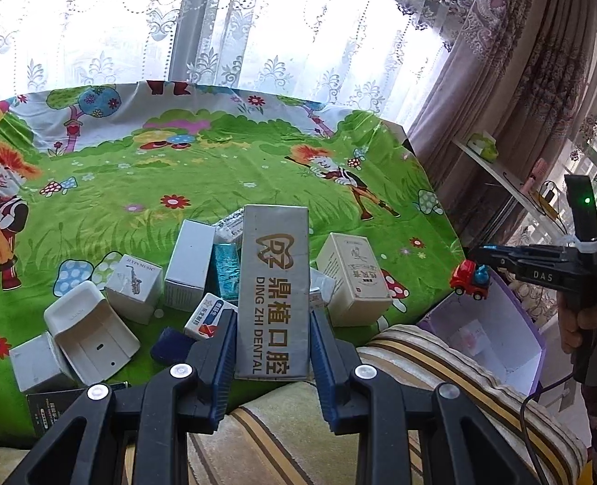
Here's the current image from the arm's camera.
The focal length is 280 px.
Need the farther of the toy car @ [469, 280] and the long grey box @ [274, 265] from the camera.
The toy car
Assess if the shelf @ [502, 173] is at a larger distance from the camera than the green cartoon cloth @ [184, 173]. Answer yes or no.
Yes
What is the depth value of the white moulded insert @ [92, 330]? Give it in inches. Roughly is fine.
About 8 inches
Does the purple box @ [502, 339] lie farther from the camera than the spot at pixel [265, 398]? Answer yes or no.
Yes
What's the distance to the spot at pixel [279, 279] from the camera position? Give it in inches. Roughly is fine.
About 5 inches
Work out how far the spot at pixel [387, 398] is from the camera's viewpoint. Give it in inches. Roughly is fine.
About 3 inches
